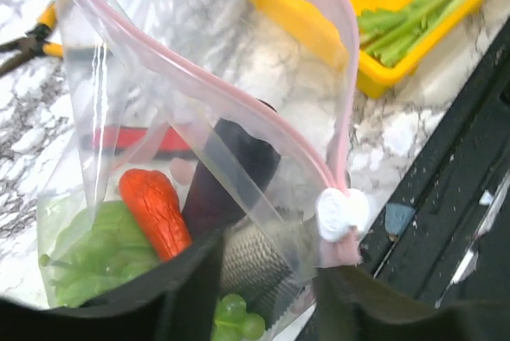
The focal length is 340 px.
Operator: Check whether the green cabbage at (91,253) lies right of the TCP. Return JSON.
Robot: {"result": false}
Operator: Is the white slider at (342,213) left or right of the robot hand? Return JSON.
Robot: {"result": "right"}
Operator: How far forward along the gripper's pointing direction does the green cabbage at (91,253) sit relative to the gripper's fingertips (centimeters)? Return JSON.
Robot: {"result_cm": 4.8}
